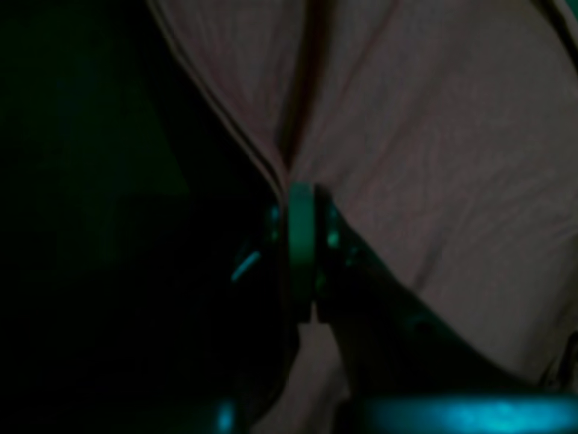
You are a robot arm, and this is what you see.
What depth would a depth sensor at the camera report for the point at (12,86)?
7.4cm.
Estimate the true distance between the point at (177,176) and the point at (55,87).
3.4cm.
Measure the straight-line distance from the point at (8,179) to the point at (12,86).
2.1cm.
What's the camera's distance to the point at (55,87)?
7.8cm.
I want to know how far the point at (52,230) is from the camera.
8.2cm.
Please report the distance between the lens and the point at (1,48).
7.2cm.
